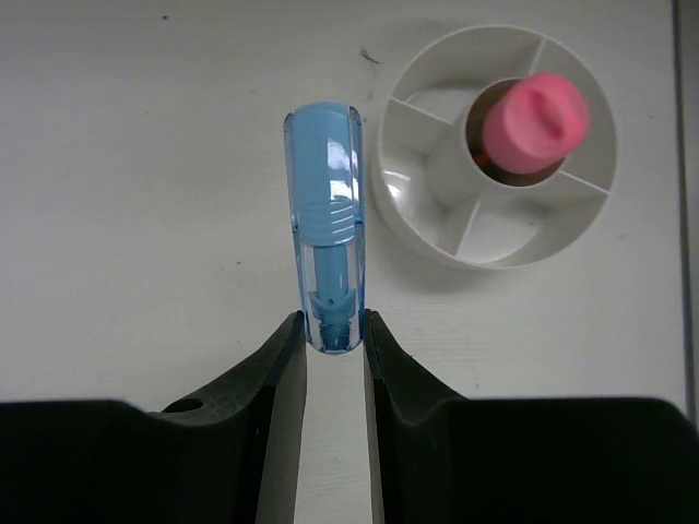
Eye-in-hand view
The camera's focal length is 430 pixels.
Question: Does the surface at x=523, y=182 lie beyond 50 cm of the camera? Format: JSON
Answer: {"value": false}

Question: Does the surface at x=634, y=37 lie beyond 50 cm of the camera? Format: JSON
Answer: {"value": false}

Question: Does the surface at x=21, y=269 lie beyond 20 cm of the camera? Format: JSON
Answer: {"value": true}

